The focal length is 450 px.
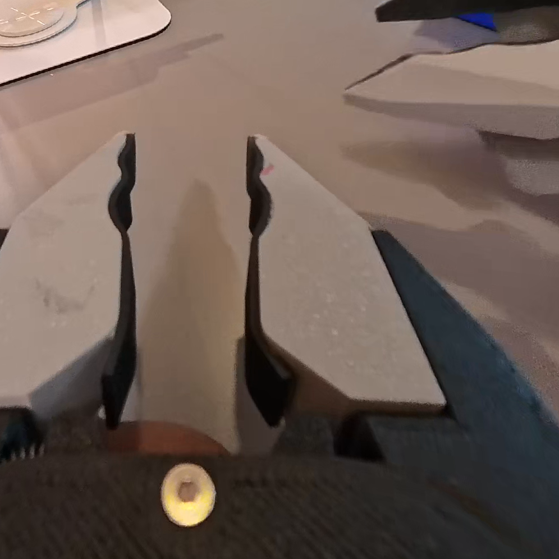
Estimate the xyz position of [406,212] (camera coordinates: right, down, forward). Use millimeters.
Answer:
(60, -35, 233)

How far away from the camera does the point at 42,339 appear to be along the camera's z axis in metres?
0.069

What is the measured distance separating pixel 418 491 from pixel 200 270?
163 mm

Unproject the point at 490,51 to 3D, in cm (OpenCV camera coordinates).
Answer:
(6.0, -6.6, 13.2)

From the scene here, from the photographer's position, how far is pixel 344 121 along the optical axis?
0.269m

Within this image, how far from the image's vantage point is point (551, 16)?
0.531 ft

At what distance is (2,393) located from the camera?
0.063 metres

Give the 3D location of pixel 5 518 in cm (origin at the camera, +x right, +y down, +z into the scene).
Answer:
(-2.9, 2.5, 5.0)

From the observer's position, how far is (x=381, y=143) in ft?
0.851

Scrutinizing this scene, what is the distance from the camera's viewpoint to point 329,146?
25.9 centimetres

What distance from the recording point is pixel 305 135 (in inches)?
10.35

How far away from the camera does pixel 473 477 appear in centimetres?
6.7

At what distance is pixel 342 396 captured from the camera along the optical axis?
2.81 inches
